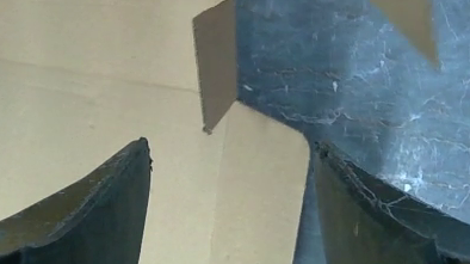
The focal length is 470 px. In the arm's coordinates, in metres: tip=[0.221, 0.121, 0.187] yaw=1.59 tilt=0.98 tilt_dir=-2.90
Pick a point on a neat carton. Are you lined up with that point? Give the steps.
Neat carton: at (105, 86)
Going straight down, the gripper lands at: (308, 138)
Offset right in the image: about -0.150 m
Offset up in the image: about 0.037 m
Image right, in the arm's axes = (cos(yaw), sin(yaw)) = (cos(1.59), sin(1.59)) = (-0.019, 1.000)
Image up, in the arm's axes = (-sin(yaw), cos(yaw)) = (-1.000, -0.019)
Move = offset right * image right + offset up * image up = -0.150 * (-0.019, 1.000) + 0.037 * (-1.000, -0.019) = (-0.034, -0.151) m
New position = tip + move = (0.221, 0.121) + (-0.034, -0.151) = (0.187, -0.030) m
Distance to move = sqrt((-0.034)^2 + (-0.151)^2) = 0.155 m
Lined up (within 0.02 m)? 0.155 >= 0.02, so no
